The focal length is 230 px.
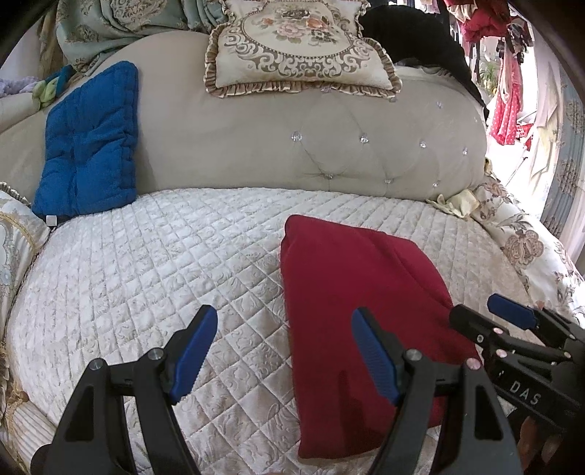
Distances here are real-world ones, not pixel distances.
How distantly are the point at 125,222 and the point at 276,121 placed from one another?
1.375 feet

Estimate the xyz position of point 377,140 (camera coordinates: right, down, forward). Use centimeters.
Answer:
(22.2, -25.8, 44.7)

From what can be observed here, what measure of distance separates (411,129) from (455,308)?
489mm

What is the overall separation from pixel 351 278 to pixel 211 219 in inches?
11.89

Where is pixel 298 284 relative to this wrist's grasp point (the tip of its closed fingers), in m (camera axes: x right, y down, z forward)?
(0.016, -0.001, 0.090)

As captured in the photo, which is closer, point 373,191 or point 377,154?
point 377,154

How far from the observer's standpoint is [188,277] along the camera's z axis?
0.30 m

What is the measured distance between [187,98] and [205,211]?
1.035ft

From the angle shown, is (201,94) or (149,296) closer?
(149,296)

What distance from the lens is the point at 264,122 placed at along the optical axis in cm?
46.2

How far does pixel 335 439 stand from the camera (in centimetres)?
11.3

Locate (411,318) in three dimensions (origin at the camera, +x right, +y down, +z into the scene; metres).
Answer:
(0.120, 0.064, 0.178)

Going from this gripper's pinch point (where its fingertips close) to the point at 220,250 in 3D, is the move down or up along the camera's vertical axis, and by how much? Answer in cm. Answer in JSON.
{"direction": "up", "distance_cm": 3.4}

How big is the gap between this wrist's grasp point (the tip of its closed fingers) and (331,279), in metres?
0.10

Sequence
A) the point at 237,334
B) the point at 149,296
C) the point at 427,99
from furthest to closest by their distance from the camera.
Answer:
the point at 427,99
the point at 149,296
the point at 237,334

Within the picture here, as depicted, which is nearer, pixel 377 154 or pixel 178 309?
pixel 178 309

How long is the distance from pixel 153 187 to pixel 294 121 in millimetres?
450

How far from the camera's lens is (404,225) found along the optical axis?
0.41 metres

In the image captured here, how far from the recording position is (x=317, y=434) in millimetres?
121

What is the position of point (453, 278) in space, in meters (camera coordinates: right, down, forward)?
(0.285, 0.047, 0.294)

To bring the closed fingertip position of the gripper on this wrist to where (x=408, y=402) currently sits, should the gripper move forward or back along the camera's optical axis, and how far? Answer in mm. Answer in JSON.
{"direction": "back", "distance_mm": 82}

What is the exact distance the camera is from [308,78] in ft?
1.30

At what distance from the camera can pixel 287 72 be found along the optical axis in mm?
382

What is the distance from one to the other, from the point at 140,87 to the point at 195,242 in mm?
505

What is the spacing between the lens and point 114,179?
1.428ft

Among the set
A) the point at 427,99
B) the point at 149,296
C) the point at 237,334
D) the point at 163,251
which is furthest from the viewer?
the point at 427,99

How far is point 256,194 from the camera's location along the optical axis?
50.0 cm
